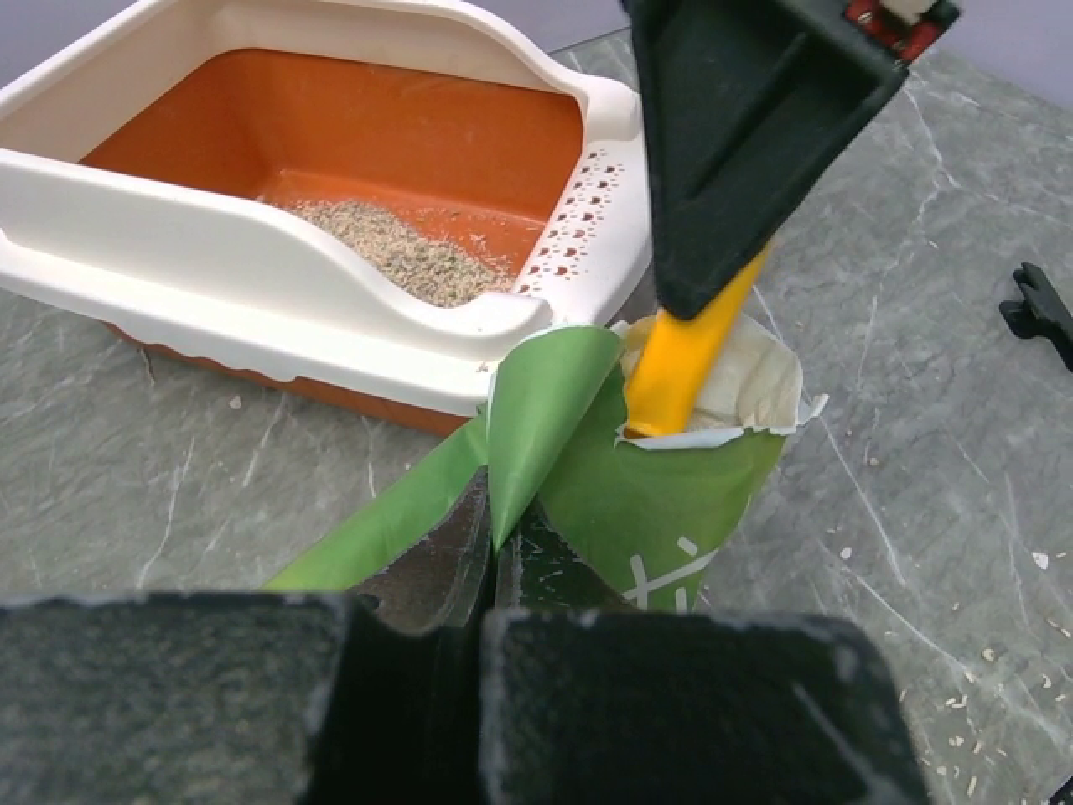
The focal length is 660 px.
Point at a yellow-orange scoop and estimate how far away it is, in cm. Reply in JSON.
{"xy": [679, 353], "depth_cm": 20.2}
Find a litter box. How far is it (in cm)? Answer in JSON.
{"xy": [151, 141], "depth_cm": 47.3}
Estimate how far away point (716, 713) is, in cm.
3.1
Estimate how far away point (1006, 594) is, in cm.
35.2
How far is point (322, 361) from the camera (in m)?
0.317
